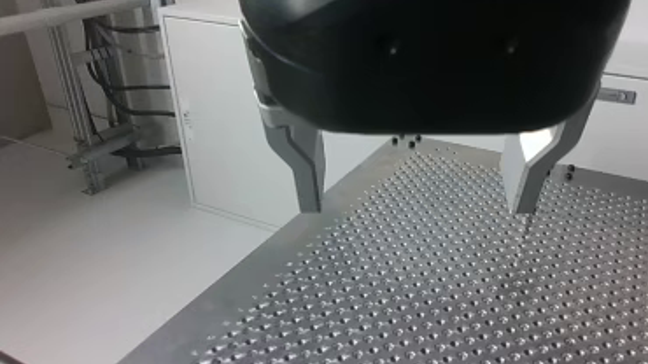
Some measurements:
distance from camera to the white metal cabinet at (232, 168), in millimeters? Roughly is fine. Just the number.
1797
